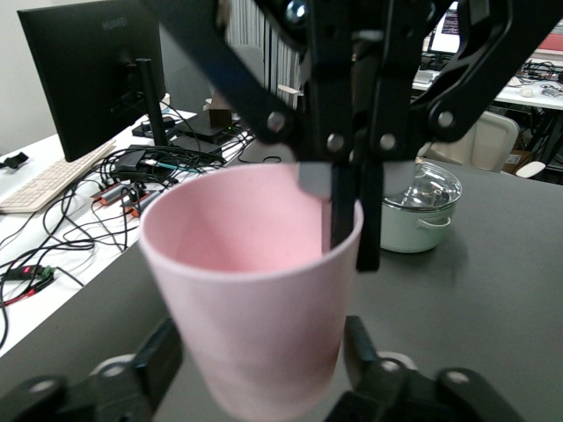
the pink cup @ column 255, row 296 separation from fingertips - 3.6 inches
